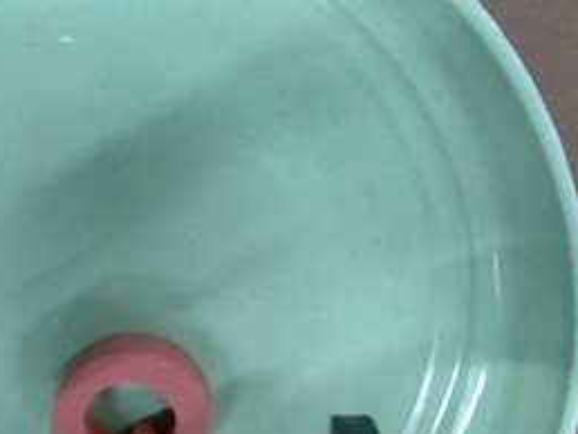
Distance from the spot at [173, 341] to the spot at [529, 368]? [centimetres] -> 7.0
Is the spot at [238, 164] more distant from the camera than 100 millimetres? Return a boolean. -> True
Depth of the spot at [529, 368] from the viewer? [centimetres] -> 17.7
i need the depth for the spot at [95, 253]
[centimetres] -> 17.4
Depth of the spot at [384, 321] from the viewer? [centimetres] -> 18.7
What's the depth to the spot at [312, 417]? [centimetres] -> 19.3
